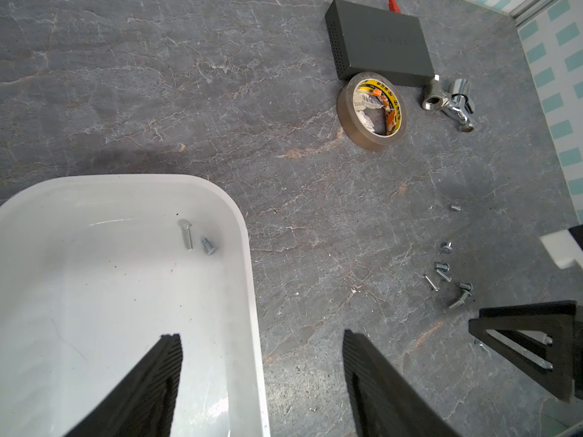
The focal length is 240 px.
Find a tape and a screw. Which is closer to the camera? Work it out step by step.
Tape: pixel (365, 85), depth ~ 33.3 cm
Screw: pixel (210, 248), depth ~ 23.6 cm
Comparison: 23.6 < 33.3
Closer: screw
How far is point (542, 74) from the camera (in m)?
0.553
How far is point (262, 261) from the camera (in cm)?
25.4
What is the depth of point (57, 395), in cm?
18.2
